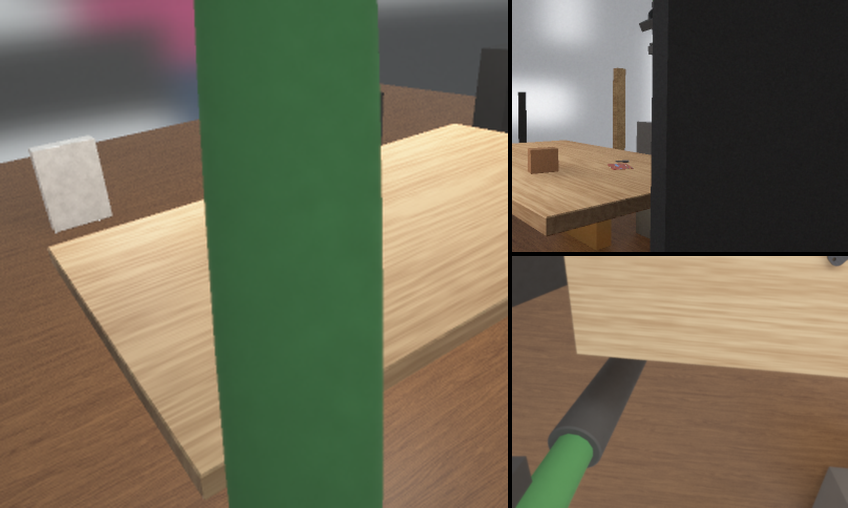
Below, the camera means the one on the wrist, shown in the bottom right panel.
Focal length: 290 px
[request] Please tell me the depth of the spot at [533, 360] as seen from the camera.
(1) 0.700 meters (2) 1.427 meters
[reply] 2
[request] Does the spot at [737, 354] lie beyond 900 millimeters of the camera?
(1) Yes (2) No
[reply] 2
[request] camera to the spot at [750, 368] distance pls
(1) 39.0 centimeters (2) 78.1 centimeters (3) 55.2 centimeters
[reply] 1
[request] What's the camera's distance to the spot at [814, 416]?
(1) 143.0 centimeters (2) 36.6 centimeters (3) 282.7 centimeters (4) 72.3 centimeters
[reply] 1
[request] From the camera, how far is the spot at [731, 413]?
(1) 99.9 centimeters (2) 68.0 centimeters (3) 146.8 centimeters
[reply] 3
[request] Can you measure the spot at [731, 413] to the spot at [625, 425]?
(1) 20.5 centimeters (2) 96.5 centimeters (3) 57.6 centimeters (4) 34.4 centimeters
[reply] 3
